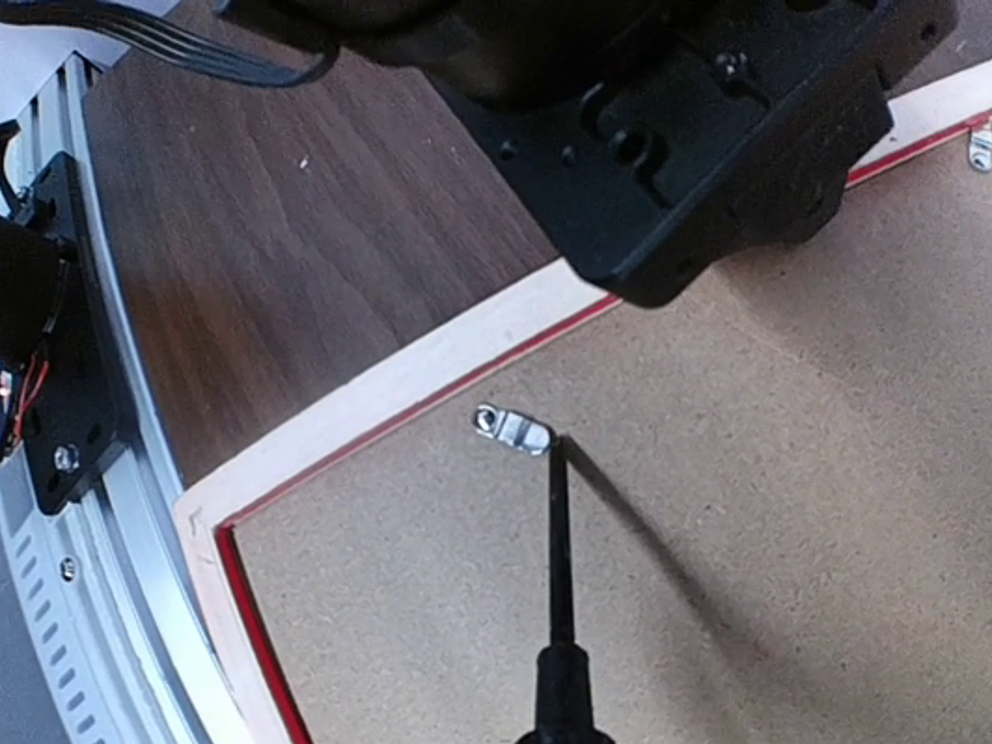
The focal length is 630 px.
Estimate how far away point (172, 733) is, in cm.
19.0
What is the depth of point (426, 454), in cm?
17.3
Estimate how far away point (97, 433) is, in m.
0.21
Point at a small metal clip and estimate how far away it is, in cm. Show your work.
Pixel: (496, 424)
Edges: (476, 414), (550, 445)
Apparent span = sqrt((550 - 476)^2 + (445 - 414)^2) = 80 px
Physical span: about 2.2 cm
Depth = focal length * physical span / apparent span = 630 * 2.2 / 80 = 17.3 cm
